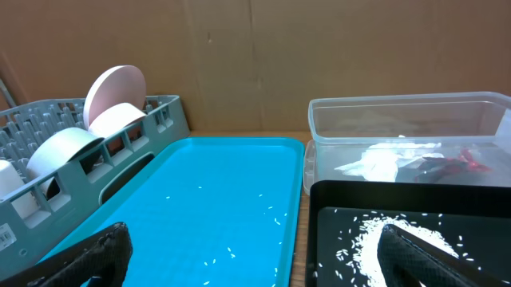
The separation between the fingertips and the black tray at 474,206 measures 35.9 centimeters.
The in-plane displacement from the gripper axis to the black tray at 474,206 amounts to 27.5 centimeters right and 13.5 centimeters down.
